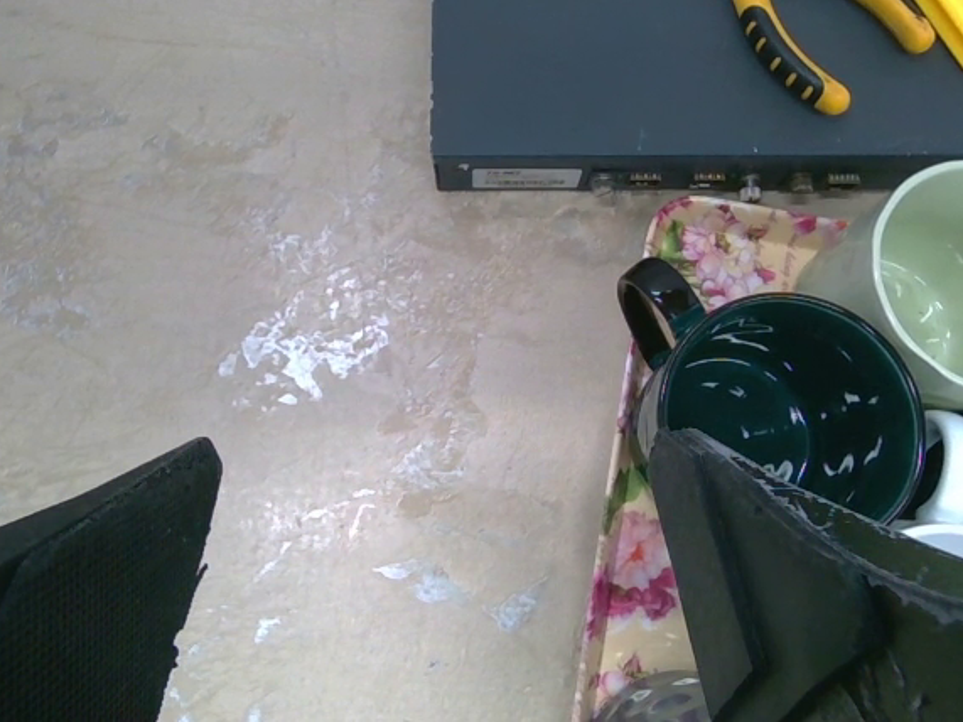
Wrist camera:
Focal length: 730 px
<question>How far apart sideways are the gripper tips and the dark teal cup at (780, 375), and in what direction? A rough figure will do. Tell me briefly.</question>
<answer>It comes to 13 cm right.</answer>
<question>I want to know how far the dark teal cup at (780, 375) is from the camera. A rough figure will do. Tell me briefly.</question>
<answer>The dark teal cup at (780, 375) sits about 30 cm away.</answer>
